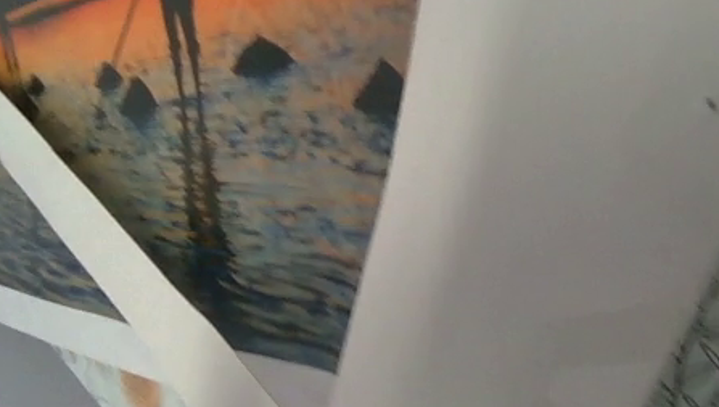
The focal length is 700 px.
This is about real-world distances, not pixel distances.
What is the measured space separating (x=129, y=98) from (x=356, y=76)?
0.307 feet

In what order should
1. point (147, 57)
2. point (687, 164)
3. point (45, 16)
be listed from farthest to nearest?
point (45, 16) → point (147, 57) → point (687, 164)

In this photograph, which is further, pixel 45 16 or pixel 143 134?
pixel 45 16

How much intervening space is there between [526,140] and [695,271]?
0.03m

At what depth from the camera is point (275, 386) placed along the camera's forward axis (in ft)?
0.56

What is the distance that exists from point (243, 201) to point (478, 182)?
0.07 m

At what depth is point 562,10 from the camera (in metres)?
0.10

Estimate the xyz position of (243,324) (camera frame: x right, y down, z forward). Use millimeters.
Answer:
(-29, 31, 183)

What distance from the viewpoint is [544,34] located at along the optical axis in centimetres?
10.2

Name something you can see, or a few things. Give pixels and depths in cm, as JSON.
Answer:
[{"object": "mat", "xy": [533, 163], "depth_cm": 10.8}]

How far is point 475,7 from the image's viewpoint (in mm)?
111

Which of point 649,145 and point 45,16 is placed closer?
point 649,145

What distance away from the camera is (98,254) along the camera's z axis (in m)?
0.21

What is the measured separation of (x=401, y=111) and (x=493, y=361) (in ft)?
0.16

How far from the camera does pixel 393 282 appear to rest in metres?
0.14

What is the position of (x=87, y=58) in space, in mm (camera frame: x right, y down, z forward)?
(-79, -43, 218)

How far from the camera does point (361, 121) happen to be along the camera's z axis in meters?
0.14

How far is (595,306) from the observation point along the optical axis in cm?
10.5
